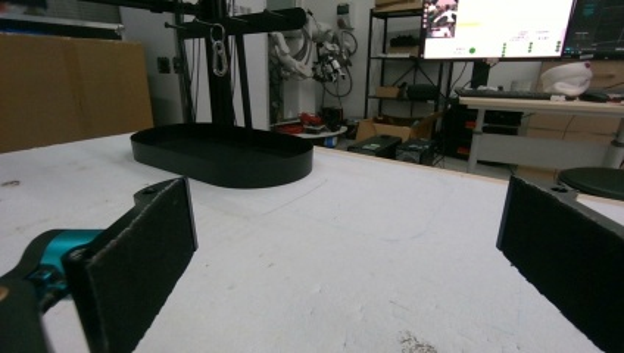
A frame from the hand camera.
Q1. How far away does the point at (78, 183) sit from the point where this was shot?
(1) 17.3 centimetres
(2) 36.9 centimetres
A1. (2) 36.9 centimetres

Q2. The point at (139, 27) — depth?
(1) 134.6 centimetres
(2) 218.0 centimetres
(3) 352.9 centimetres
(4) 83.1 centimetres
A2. (2) 218.0 centimetres

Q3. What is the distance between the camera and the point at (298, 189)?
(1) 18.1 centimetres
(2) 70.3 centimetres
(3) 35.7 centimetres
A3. (3) 35.7 centimetres

